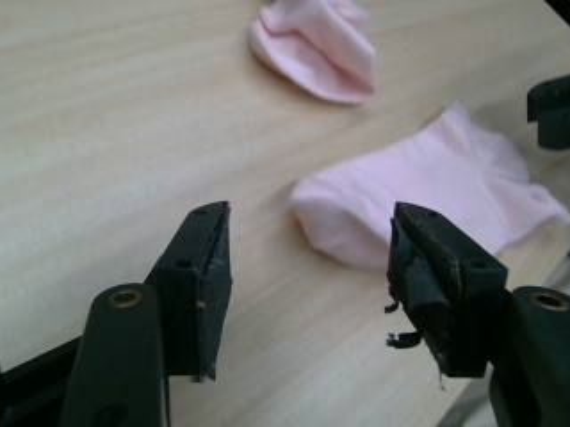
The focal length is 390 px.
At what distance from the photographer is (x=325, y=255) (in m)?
0.171

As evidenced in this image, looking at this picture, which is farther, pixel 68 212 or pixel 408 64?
pixel 408 64

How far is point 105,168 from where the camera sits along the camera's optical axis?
0.492 ft

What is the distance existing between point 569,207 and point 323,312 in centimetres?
21.1

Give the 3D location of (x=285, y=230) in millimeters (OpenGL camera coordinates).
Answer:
(0, -7, -169)

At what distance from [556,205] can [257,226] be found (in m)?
0.174

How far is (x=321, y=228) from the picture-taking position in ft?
0.529

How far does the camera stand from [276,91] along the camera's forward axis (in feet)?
0.675

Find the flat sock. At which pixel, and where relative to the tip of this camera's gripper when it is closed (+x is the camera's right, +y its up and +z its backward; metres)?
(424,194), offset (0.068, 0.018, -0.096)

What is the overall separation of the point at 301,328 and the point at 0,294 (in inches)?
4.05

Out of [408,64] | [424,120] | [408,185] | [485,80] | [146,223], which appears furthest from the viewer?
[485,80]

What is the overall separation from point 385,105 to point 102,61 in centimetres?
15.7

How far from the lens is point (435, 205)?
8.19 inches

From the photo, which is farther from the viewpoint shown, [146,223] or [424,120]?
[424,120]

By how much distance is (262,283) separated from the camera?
0.154 meters

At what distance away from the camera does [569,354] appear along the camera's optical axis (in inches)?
2.11

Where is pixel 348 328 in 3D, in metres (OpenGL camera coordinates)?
(0.026, -0.047, -0.159)

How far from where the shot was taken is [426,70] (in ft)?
0.893
